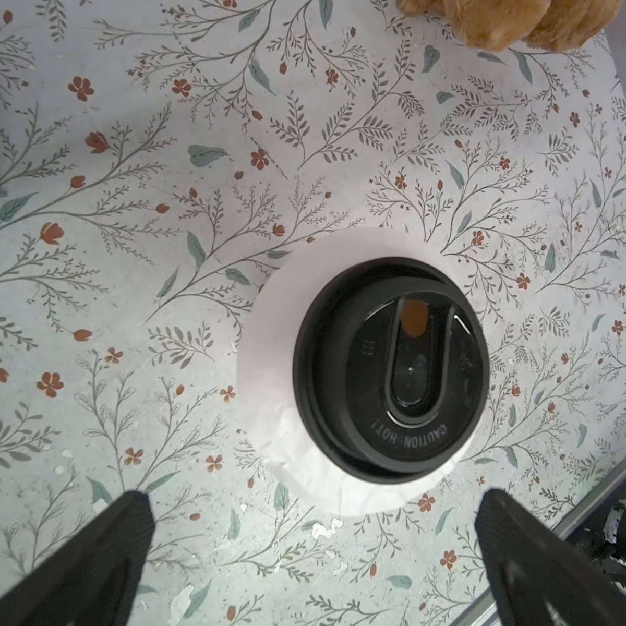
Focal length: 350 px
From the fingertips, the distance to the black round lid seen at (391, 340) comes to 6.0cm.
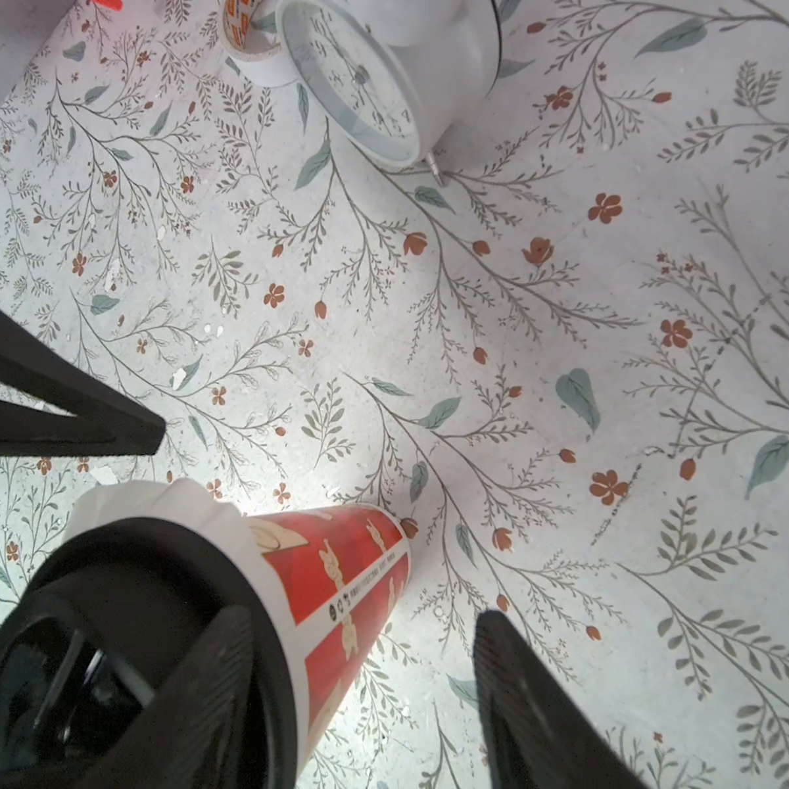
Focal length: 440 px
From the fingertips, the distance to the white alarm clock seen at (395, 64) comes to 21.0cm.
